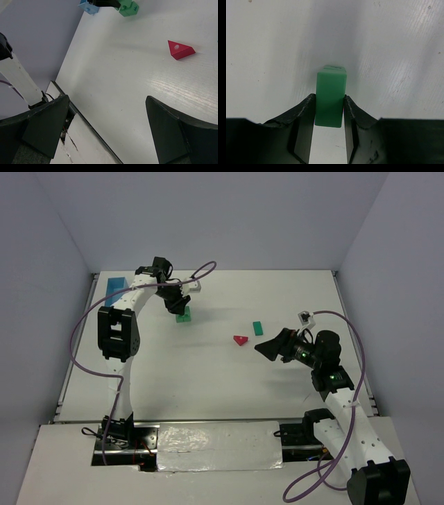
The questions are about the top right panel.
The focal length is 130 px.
Input: Please say distance from gripper finger tip until the green block @ [330, 97]. (in inches)
Output: 0.5 in
